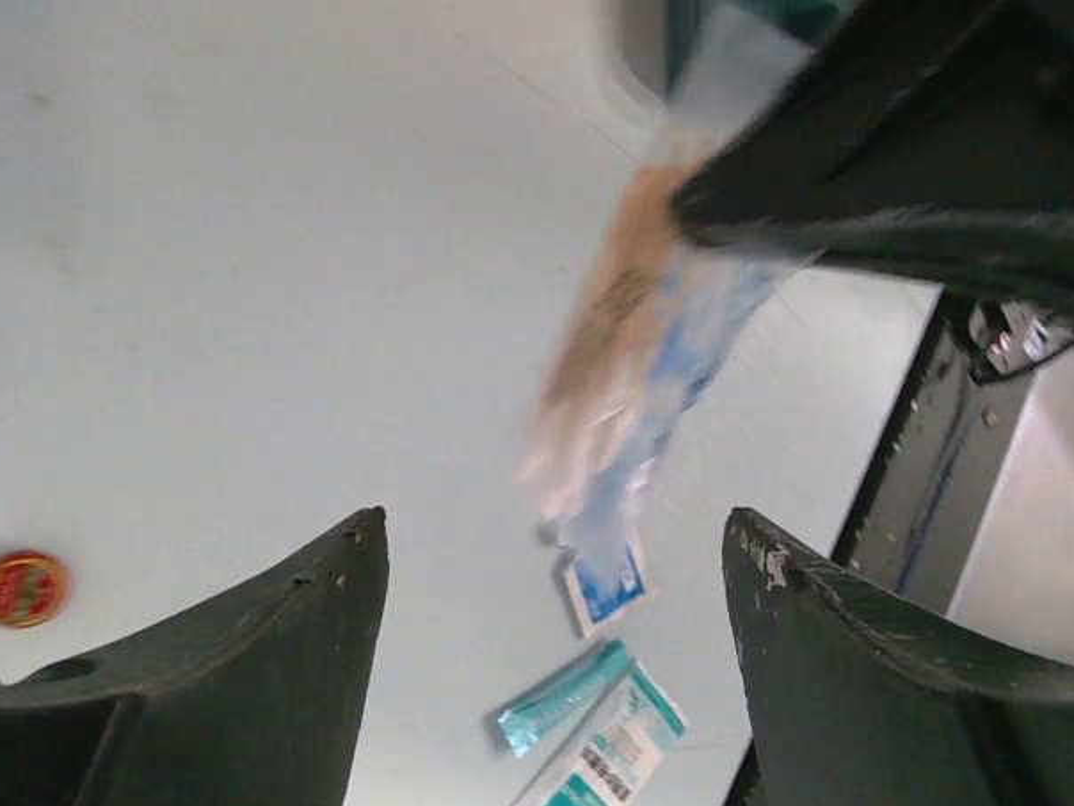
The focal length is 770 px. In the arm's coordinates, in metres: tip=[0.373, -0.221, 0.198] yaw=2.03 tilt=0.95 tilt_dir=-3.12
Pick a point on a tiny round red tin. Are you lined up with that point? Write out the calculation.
Tiny round red tin: pixel (24, 586)
Where the gripper would land if it went straight down: (320, 458)
Error right in the picture ≈ -0.102 m
Error up in the picture ≈ -0.039 m
Picture right, in the arm's axes = (cos(yaw), sin(yaw)) = (cos(2.03), sin(2.03)) = (-0.443, 0.896)
Picture up, in the arm's axes = (-sin(yaw), cos(yaw)) = (-0.896, -0.443)
Move = error right × picture right + error up × picture up = -0.102 × (-0.443, 0.896) + (-0.039) × (-0.896, -0.443) = (0.080, -0.074) m
New position = tip + move = (0.373, -0.221) + (0.080, -0.074) = (0.453, -0.295) m
Distance to move = √(0.080² + (-0.074)²) = 0.109 m
Lined up (within 0.02 m)? 0.109 ≥ 0.02, so no
